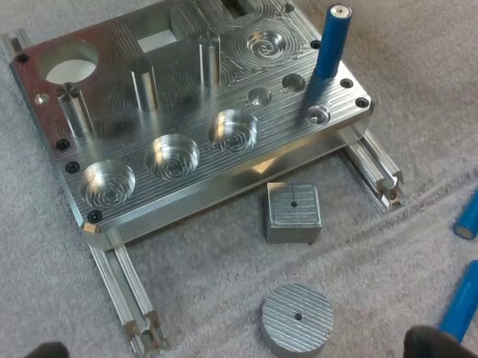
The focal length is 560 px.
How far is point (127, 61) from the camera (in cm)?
45.8
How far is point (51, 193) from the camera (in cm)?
46.4
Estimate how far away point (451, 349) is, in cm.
8.4
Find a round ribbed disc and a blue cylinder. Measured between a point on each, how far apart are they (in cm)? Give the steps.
Round ribbed disc: pixel (298, 315), depth ≈ 38.6 cm
Blue cylinder: pixel (339, 15), depth ≈ 39.9 cm
Difference in the image plane ≈ 21.3 cm
Depth difference = 39.9 - 38.6 = 1.3 cm
Total distance = √(difference in the image plane² + depth difference²) = √(21.3² + 1.3²) = 21.3 cm
